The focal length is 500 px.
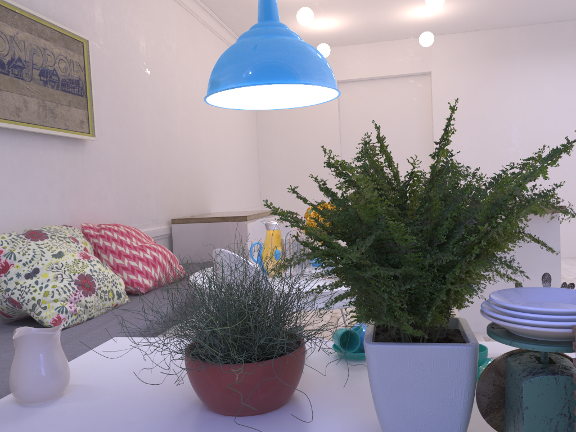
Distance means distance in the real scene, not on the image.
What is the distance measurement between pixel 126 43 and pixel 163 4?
33.2 inches

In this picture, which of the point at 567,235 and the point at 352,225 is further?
the point at 567,235

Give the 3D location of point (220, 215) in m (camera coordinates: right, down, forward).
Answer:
(-0.59, -0.01, 4.37)

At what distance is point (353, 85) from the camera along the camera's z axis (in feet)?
22.4

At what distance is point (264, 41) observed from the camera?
1.87 metres

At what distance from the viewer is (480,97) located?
6.38m

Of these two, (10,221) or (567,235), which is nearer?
(10,221)

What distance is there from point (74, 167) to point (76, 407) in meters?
2.27

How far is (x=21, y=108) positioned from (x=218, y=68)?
1.20m

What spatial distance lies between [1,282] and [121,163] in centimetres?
150

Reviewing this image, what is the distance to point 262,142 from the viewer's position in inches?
276

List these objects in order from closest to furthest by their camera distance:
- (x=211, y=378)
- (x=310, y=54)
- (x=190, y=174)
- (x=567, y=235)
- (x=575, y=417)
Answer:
1. (x=575, y=417)
2. (x=211, y=378)
3. (x=310, y=54)
4. (x=190, y=174)
5. (x=567, y=235)

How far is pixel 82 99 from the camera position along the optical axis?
298 centimetres

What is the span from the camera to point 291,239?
227 centimetres

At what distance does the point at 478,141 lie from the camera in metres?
6.42

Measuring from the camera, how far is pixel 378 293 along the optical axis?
731 millimetres

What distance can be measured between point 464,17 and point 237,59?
4.87 metres

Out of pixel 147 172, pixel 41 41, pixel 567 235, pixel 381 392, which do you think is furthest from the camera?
pixel 567 235

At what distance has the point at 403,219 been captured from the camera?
2.36 feet

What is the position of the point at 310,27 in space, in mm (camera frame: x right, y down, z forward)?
(262, -2222, 5873)

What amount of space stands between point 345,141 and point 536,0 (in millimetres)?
2750

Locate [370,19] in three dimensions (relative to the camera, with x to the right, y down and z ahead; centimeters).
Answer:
(95, -225, 571)

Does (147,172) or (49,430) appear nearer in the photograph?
(49,430)
